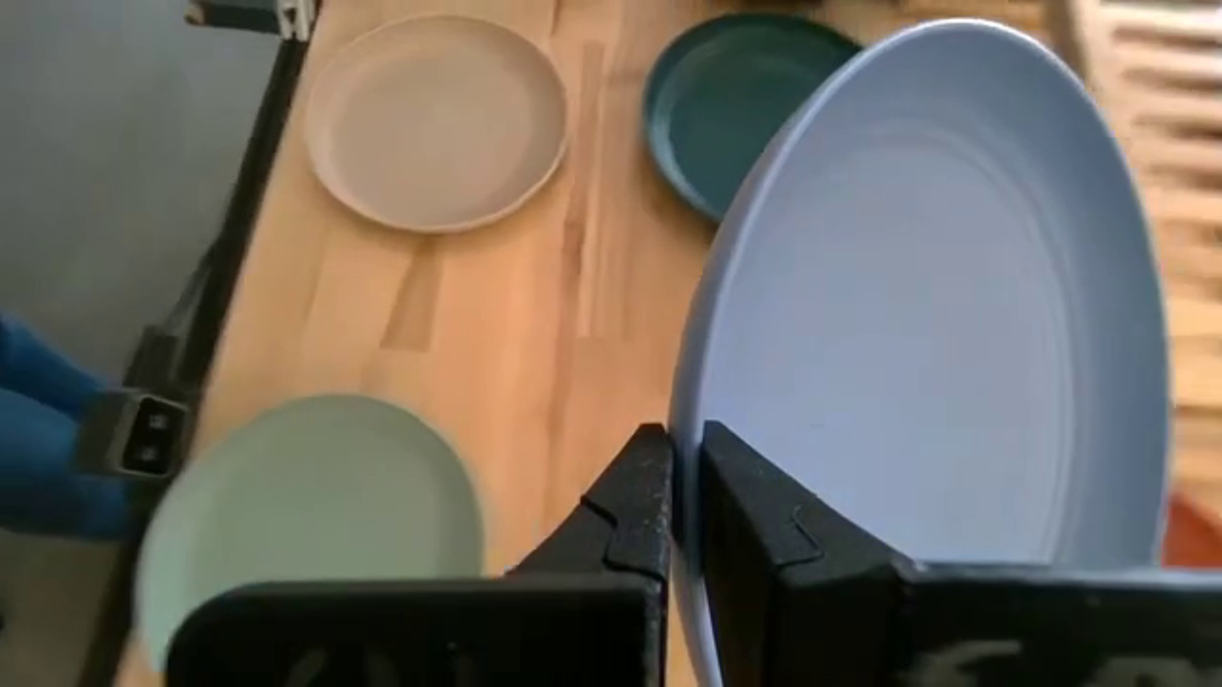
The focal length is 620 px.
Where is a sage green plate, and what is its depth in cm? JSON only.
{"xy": [329, 497], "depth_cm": 37.0}
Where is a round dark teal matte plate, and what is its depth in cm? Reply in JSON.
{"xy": [739, 69], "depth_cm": 48.1}
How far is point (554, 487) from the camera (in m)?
0.382
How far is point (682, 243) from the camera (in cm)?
44.2
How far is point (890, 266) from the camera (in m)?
0.149
